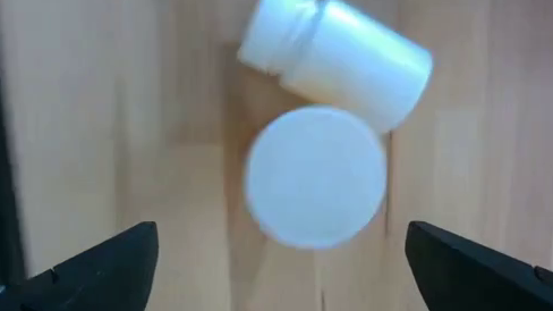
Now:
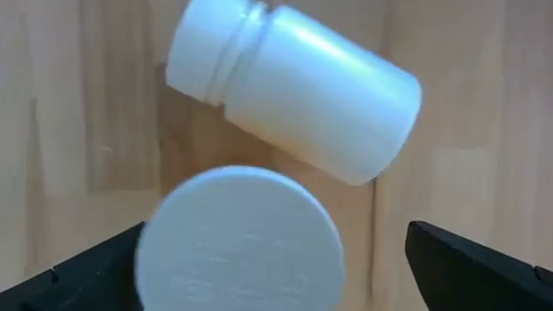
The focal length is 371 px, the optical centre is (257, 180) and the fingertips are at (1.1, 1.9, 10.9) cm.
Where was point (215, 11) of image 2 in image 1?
[282, 3]
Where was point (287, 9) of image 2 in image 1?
out of view
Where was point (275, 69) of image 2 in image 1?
[327, 46]
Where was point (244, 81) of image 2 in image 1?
[300, 55]
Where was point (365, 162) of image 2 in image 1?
[388, 115]
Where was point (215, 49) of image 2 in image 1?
[281, 31]
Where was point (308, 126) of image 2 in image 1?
[349, 88]
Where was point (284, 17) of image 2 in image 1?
[333, 5]
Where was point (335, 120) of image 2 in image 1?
[369, 83]
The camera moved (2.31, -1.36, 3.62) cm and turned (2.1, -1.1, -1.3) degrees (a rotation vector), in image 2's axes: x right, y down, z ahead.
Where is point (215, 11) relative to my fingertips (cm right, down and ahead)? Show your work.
In image 1: (282, 3)
Lens distortion: small
Without the rotation = (282, 3) rotated by (-2.1, 1.1, 1.3) degrees = (292, 20)
Parallax in x = 292 − 215 = 77 px
Pixels from centre = 292 − 257 = 35 px
Depth = (focal length × move right − pixels from centre × move ahead) / parallax = (371 × 2.31 − 35 × 3.62) / 77 = (857.01 − 126.7) / 77 = 730.31 / 77 = 9.5 cm
Right of the camera = (x − centre x) × depth / focal length = (215 − 257) × 9.5 / 371 = -1.1 cm
Down from the camera = (y − centre y) × depth / focal length = (11 − 180) × 9.5 / 371 = -4.3 cm
Offset = (right, down, depth) − fingertips = (-1.1, -4.3, 9.5) − (1.1, 1.9, 10.9) = (-2.2, -6.2, -1.4) cm
Between the fingers? no
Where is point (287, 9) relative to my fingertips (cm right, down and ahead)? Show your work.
In image 1: out of view, so can't triangulate
Estimated depth ≈ 9.6 cm
Right of the camera = (x − centre x) × depth / focal length = (287 − 257) × 9.6 / 371 = 0.8 cm
Down from the camera = (y − centre y) × depth / focal length = (9 − 180) × 9.6 / 371 = -4.4 cm
Offset = (right, down, depth) − fingertips = (0.8, -4.4, 9.6) − (1.1, 1.9, 10.9) = (-0.3, -6.3, -1.3) cm
Between the fingers? no
